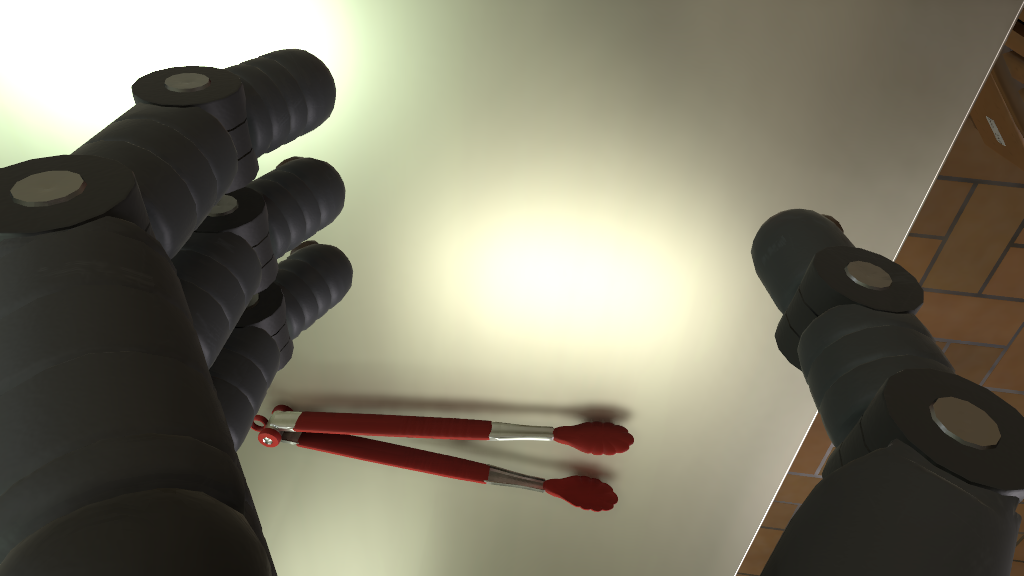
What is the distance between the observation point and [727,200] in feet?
1.08

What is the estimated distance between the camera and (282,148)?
34.0 centimetres

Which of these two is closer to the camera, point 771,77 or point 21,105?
point 771,77

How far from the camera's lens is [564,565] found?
54.2cm

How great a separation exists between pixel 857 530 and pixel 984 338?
158.9 cm

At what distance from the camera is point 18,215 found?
66 mm

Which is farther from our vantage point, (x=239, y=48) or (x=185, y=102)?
(x=239, y=48)

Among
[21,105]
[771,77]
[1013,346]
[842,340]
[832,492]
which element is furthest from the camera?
[1013,346]

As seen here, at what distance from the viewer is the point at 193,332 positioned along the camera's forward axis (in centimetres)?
6.5

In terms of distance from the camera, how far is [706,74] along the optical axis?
0.29 meters

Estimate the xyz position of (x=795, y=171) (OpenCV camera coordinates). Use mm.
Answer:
(148, -61, 316)

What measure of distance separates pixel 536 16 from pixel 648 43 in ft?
0.18

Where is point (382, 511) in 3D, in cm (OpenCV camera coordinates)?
(-11.2, 19.4, 52.5)

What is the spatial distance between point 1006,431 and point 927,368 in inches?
0.49

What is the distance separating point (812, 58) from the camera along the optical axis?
285 mm

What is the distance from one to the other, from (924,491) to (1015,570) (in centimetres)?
231.6

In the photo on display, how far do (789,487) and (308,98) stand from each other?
5.976ft

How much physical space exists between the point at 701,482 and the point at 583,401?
0.12 m

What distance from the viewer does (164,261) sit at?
0.07m

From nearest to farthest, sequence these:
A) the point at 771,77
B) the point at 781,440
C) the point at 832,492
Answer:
the point at 832,492 → the point at 771,77 → the point at 781,440

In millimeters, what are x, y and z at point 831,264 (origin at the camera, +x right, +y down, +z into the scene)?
(60, -4, 113)

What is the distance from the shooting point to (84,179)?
2.84 inches

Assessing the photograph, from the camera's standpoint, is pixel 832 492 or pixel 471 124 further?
pixel 471 124
